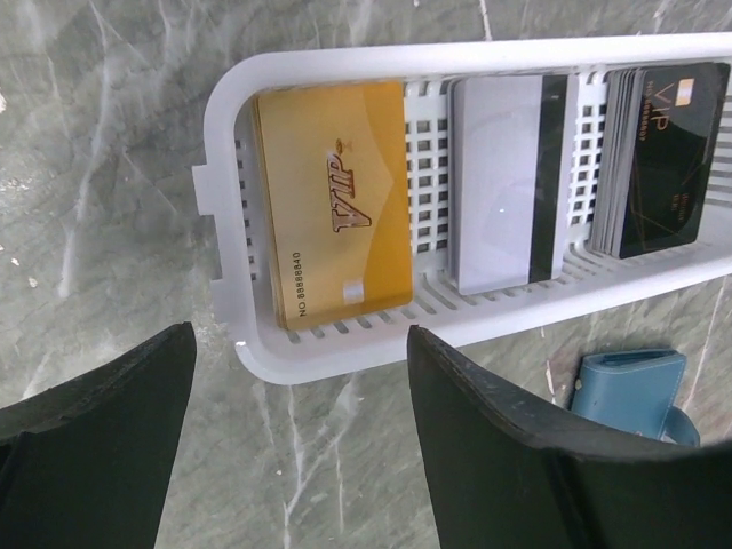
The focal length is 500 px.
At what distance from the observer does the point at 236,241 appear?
0.486ft

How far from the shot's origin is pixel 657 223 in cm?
25.3

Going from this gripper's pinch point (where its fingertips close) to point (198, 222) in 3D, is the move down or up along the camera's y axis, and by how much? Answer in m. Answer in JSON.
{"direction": "up", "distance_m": 0.038}

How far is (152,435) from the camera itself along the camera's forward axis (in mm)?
107

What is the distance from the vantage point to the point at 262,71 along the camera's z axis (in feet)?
0.446

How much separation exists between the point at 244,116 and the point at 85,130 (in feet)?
0.177

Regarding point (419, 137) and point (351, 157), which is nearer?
point (351, 157)

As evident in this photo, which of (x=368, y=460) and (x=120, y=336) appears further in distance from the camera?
(x=368, y=460)

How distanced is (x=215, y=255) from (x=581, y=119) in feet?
0.578

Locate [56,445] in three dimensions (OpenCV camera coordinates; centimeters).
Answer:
(-4.5, 2.5, 6.7)

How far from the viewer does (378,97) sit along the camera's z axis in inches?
6.96

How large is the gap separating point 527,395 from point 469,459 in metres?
0.017

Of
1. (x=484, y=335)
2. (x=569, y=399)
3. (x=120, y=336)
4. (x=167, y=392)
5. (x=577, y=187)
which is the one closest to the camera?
(x=167, y=392)

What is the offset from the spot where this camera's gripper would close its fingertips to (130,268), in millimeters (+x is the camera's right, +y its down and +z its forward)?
(-67, -21, 27)

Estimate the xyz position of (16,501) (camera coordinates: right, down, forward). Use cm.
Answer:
(-4.4, 2.9, 5.8)

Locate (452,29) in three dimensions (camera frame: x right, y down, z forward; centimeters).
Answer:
(3.4, -9.8, 20.0)

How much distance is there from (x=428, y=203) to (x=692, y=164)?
136 millimetres

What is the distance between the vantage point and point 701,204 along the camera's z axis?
262 mm

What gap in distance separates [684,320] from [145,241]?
0.320 m

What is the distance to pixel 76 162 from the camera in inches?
6.18

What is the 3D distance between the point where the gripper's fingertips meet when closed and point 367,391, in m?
0.100

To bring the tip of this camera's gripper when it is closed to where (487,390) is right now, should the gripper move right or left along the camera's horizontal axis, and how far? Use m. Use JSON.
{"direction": "right", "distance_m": 0.043}

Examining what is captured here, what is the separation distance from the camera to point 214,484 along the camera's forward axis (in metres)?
0.218

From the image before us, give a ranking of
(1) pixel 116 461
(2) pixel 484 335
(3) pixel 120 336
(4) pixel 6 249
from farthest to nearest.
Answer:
(2) pixel 484 335 → (3) pixel 120 336 → (4) pixel 6 249 → (1) pixel 116 461

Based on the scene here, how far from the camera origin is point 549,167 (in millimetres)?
211

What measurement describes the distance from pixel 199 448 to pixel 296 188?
12.3 centimetres

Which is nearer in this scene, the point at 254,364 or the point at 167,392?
the point at 167,392
